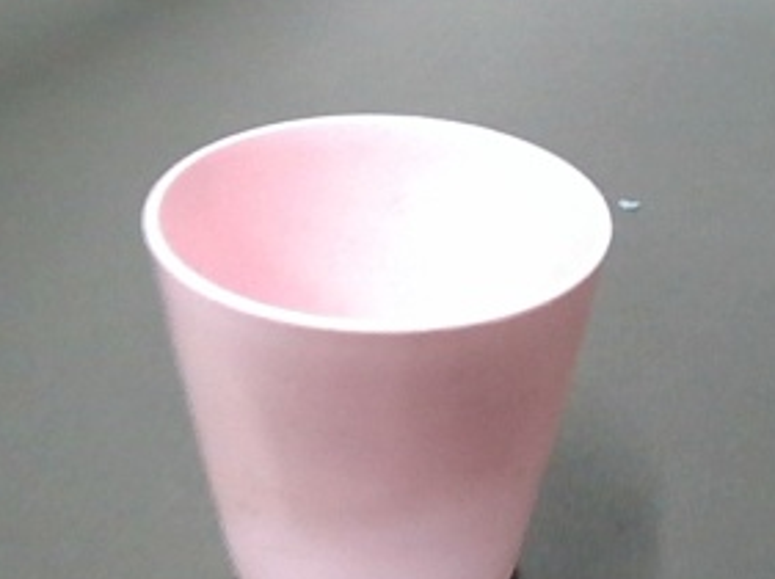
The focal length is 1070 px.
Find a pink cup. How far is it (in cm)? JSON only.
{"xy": [379, 279], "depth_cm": 21.6}
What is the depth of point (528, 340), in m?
0.159
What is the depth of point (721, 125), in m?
0.435
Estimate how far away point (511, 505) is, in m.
0.188
